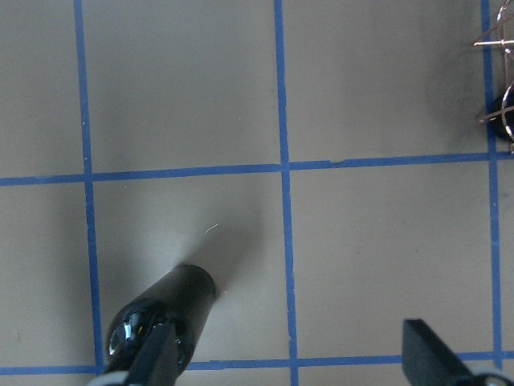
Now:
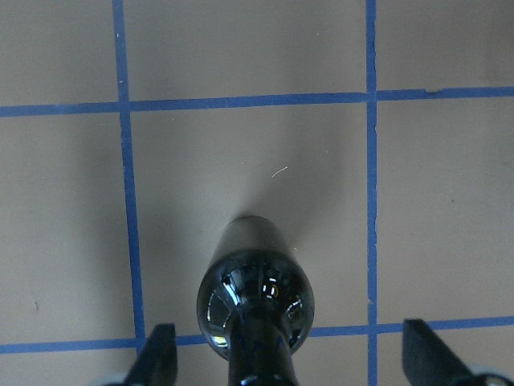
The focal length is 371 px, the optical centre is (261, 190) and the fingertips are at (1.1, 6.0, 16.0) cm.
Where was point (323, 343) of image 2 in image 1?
[250, 374]
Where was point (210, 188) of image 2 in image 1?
[155, 242]
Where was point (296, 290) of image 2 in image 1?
[178, 332]
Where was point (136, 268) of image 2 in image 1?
[97, 307]
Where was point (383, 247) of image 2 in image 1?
[300, 291]
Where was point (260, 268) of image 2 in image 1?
[154, 314]
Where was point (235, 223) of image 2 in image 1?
[171, 271]
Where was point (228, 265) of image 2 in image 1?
[133, 309]
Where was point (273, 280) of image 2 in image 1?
[160, 324]
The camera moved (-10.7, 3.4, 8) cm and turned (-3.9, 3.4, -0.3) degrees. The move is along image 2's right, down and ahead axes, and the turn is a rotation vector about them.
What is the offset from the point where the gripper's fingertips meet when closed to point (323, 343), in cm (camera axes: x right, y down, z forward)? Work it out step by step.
In image 1: (250, 374)
Lens distortion: small
Corrected for the turn = (250, 374) rotated by (3.9, -3.4, 0.3) degrees = (228, 344)
Disparity in x = 228 - 323 = -95 px
Pixels from centre = 228 - 261 = -33 px
Depth = (focal length · move right - pixels from centre · move ahead) / disparity = (371 · (-10.7) - (-33) · 8) / (-95) = (-3969.7 - (-264)) / (-95) = -3705.7 / (-95) = 39.0 cm
Right of the camera = (x - centre x) · depth / focal length = (323 - 261) · 39.0 / 371 = 6.5 cm
Down from the camera = (y - centre y) · depth / focal length = (343 - 190) · 39.0 / 371 = 16.1 cm
Offset = (right, down, depth) - fingertips = (6.5, 16.1, 39.0) - (1.1, 6.0, 16.0) = (5.4, 10.1, 23.0) cm
If I closed now, would that point be between the fingertips? no
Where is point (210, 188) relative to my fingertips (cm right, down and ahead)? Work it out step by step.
In image 1: (155, 242)
Lens distortion: small
Corrected for the turn = (155, 242) rotated by (3.9, -3.4, 0.3) degrees = (131, 217)
Disparity in x = 131 - 210 = -79 px
Pixels from centre = 131 - 261 = -130 px
Depth = (focal length · move right - pixels from centre · move ahead) / disparity = (371 · (-10.7) - (-130) · 8) / (-79) = (-3969.7 - (-1040)) / (-79) = -2929.7 / (-79) = 37.1 cm
Right of the camera = (x - centre x) · depth / focal length = (210 - 261) · 37.1 / 371 = -5.1 cm
Down from the camera = (y - centre y) · depth / focal length = (188 - 190) · 37.1 / 371 = -0.2 cm
Offset = (right, down, depth) - fingertips = (-5.1, -0.2, 37.1) - (1.1, 6.0, 16.0) = (-6.2, -6.2, 21.1) cm
If I closed now, would that point be between the fingertips? no
